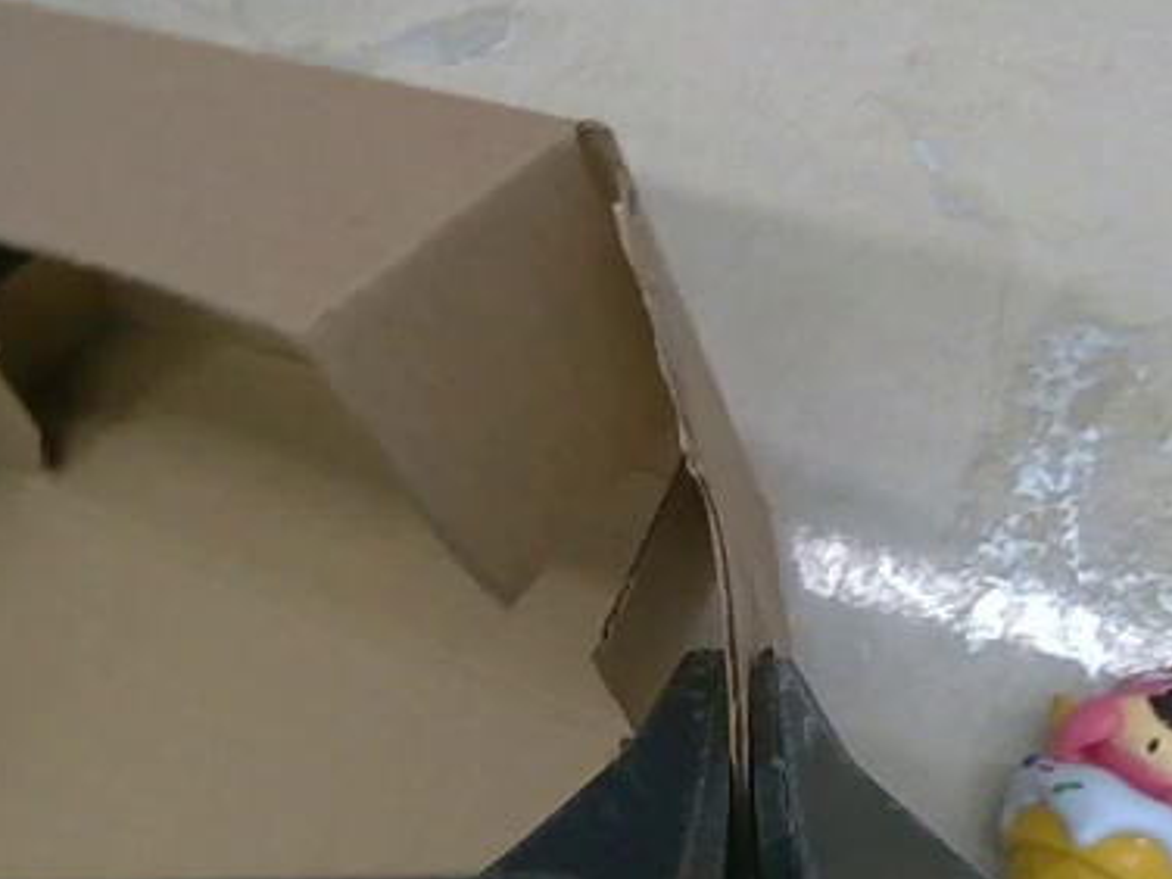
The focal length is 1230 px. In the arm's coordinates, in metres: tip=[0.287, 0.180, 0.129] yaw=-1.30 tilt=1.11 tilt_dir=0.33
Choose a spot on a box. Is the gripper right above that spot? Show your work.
Box: pixel (310, 537)
Going straight down, the gripper lands at: (814, 740)
Error right in the picture ≈ -0.107 m
Error up in the picture ≈ 0.043 m
Picture right, in the arm's axes = (cos(yaw), sin(yaw)) = (cos(-1.30), sin(-1.30)) = (0.267, -0.964)
Picture up, in the arm's axes = (-sin(yaw), cos(yaw)) = (0.964, 0.267)
Move = error right × picture right + error up × picture up = -0.107 × (0.267, -0.964) + 0.043 × (0.964, 0.267) = (0.013, 0.115) m
Target = tip + move = (0.287, 0.180) + (0.013, 0.115) = (0.300, 0.295) m
Distance to move = √(0.013² + 0.115²) = 0.116 m
Lined up (within 0.02 m)? 0.116 ≥ 0.02, so no
